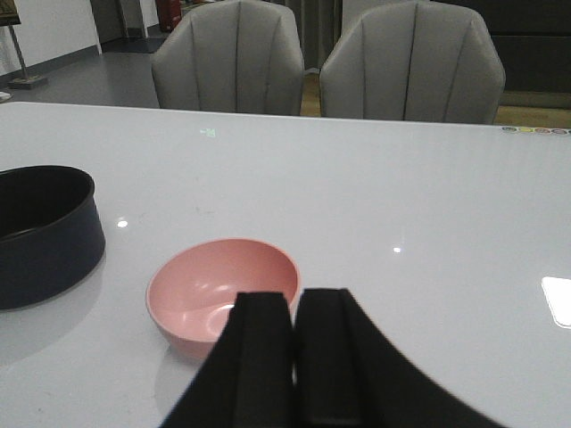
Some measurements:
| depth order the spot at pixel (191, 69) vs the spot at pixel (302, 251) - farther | spot at pixel (191, 69) |
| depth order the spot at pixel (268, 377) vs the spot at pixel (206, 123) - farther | spot at pixel (206, 123) |
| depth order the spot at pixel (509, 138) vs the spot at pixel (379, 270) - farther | spot at pixel (509, 138) |
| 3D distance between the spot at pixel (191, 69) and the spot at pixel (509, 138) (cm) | 94.8 |
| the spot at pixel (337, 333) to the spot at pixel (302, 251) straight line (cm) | 42.6 |
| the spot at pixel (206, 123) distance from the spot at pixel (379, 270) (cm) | 54.4 |
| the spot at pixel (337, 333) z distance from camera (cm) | 9.2 |
